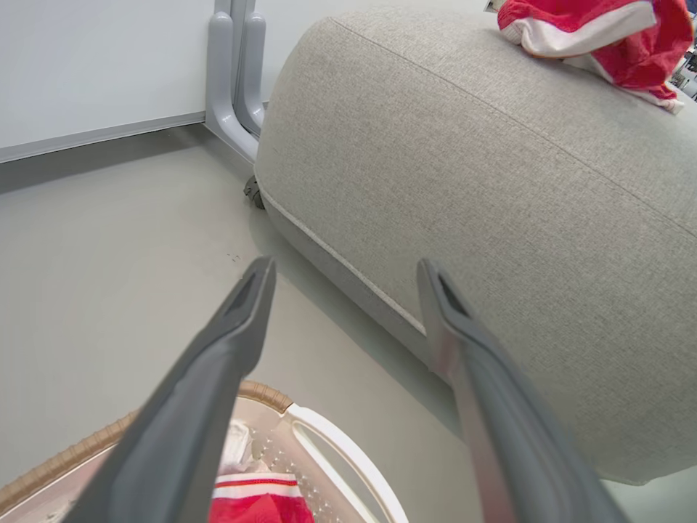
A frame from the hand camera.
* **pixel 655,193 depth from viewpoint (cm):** 25.1
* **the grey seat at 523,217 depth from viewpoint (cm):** 27.6
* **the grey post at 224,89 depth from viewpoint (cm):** 58.1
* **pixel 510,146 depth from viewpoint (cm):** 27.6
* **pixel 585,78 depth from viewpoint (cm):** 31.8
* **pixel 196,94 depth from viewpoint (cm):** 56.4
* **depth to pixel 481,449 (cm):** 6.9
